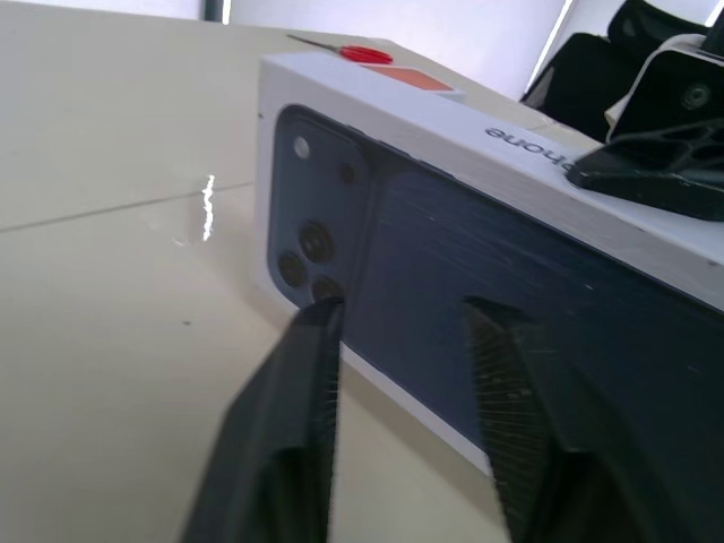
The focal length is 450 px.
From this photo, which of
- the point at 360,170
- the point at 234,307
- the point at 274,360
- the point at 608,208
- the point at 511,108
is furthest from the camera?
the point at 511,108

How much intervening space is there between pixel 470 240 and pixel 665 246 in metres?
0.046

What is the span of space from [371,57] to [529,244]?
2.139 feet

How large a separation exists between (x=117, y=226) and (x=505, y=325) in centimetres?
21.5

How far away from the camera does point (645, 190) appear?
107 mm

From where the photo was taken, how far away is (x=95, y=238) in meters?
0.218

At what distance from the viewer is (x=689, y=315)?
0.332 feet

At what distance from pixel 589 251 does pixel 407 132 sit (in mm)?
60

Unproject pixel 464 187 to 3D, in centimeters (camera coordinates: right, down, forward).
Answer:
(2.9, -2.5, 12.6)

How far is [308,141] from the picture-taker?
0.157m

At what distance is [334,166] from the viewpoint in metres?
0.154

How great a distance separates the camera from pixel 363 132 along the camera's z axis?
14.1 centimetres

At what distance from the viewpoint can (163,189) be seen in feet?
0.876

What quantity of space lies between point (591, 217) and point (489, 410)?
5.6cm

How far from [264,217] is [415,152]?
0.303ft

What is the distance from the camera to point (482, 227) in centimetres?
12.4

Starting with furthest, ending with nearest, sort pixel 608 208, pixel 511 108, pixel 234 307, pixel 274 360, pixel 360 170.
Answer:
pixel 511 108 > pixel 234 307 > pixel 360 170 > pixel 608 208 > pixel 274 360

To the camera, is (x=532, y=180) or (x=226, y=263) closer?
(x=532, y=180)

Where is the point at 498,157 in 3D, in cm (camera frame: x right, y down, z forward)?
(3.6, -3.1, 11.8)

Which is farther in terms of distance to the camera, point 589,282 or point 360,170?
point 360,170

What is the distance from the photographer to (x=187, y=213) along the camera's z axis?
255 mm

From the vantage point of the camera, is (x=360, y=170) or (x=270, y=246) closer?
(x=360, y=170)

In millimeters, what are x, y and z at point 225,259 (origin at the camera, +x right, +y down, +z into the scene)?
(-70, -8, 229)
